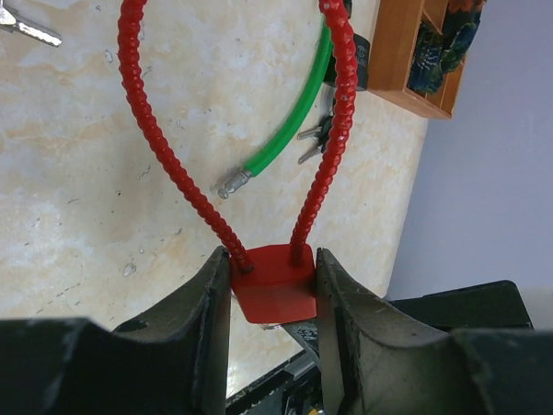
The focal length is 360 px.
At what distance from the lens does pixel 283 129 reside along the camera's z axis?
0.322m

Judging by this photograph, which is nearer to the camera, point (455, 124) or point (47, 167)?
point (47, 167)

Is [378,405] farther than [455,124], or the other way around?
[455,124]

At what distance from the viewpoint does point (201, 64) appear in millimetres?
240

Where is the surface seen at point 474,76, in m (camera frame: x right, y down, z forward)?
(0.373, -0.246, 0.675)

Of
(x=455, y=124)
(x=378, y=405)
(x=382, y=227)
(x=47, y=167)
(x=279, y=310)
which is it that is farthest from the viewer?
(x=455, y=124)

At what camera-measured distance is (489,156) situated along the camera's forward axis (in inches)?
26.21

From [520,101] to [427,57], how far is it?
340 millimetres

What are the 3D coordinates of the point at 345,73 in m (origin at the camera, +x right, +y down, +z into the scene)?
(0.017, -0.033, 0.088)

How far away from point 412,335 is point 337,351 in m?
0.025

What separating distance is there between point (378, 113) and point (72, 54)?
0.394 meters

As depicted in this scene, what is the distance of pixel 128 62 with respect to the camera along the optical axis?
0.094 metres

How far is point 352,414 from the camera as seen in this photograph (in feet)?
0.240

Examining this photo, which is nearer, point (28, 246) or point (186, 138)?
point (28, 246)

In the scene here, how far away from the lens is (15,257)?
179 millimetres

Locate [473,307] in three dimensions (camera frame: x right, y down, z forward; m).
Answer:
(0.102, 0.052, 0.185)

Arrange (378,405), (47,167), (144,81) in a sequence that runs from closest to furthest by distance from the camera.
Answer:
1. (378,405)
2. (47,167)
3. (144,81)

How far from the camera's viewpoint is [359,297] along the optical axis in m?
0.093

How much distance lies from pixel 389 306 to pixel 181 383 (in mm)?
51

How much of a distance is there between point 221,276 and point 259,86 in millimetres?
214

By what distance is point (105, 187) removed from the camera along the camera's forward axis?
0.208 m

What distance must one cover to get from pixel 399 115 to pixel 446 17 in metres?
0.143

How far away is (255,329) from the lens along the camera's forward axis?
37.5 centimetres
